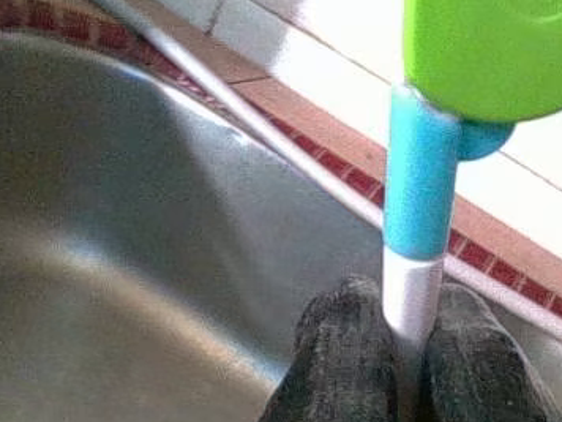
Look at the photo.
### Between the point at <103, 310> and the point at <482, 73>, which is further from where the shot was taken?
The point at <103, 310>.

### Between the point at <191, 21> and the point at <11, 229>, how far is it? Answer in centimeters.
18.8cm.

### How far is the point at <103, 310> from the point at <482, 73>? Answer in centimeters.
38.2cm.

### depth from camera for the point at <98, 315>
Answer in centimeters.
41.0cm.

